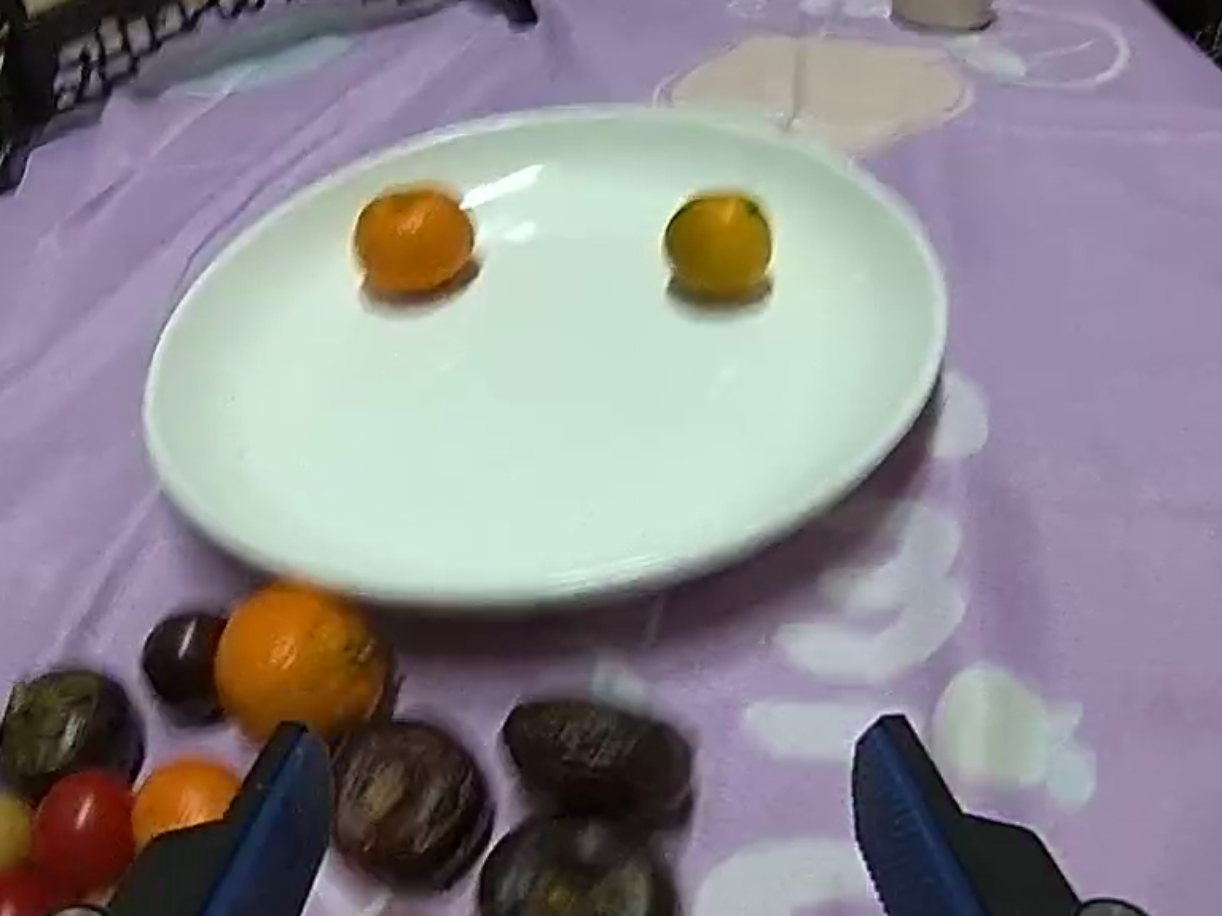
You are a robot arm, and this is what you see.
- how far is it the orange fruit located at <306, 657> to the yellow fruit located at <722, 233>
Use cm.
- roughly 18.9 centimetres
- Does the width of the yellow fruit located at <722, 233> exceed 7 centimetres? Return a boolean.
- false
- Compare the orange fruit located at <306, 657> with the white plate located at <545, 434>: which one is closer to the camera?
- the orange fruit
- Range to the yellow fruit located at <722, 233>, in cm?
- roughly 31.1 centimetres
